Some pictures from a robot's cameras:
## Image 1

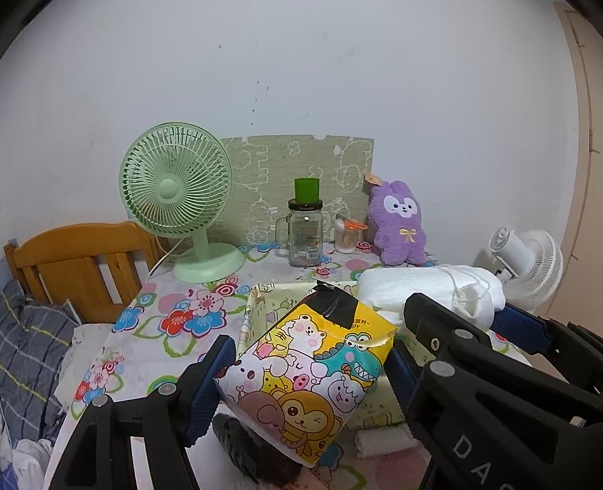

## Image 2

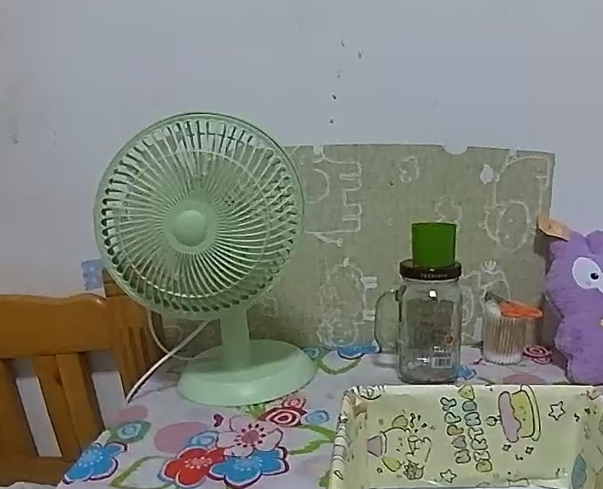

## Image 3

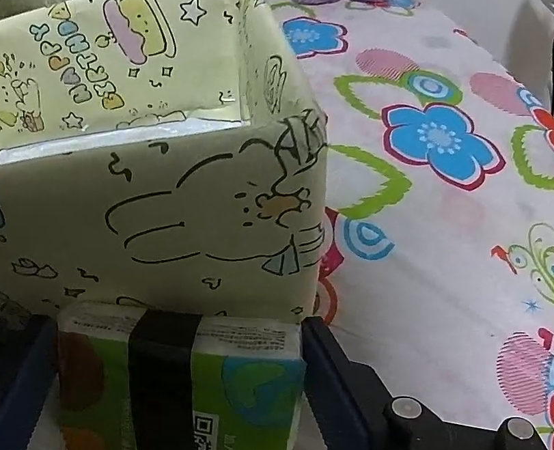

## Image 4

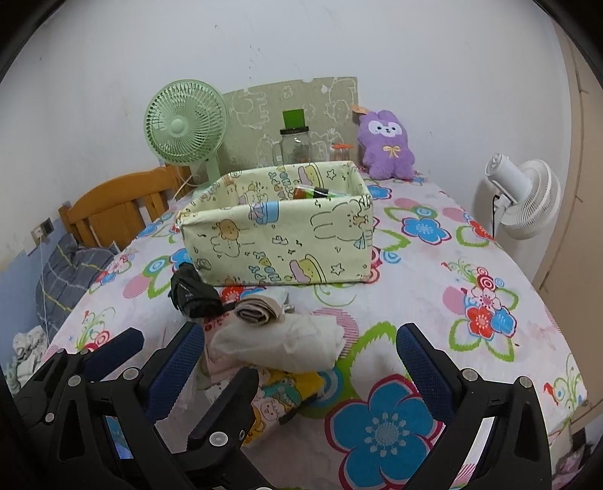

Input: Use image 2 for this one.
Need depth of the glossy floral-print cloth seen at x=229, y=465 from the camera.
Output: 45.6cm
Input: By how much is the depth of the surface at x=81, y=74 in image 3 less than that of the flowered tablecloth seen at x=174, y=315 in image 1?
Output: 18.8cm
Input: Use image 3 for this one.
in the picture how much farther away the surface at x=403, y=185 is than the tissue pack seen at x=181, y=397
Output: 12.2cm
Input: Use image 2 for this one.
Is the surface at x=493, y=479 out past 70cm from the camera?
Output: no
